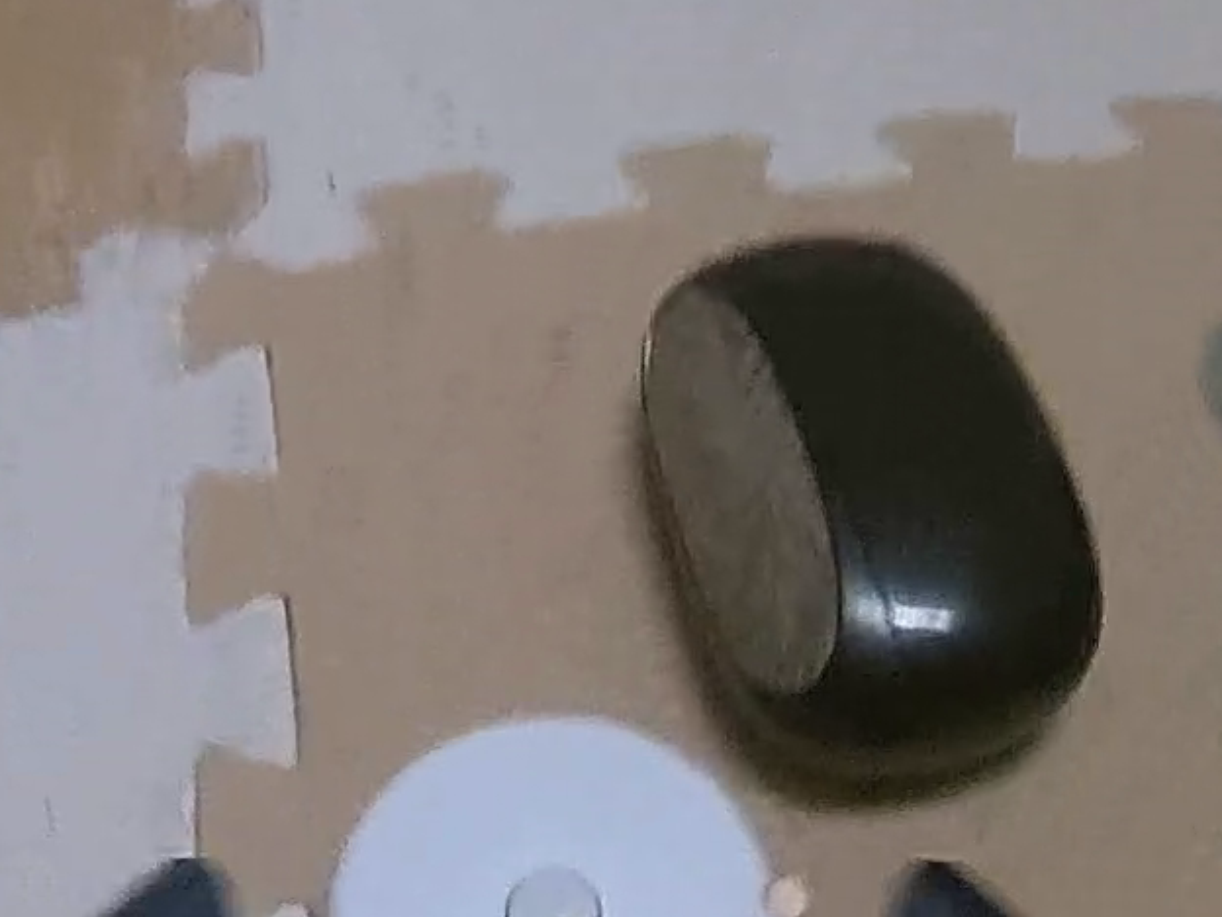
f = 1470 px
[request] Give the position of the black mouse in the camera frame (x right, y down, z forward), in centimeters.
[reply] (3.7, -0.5, 17.4)
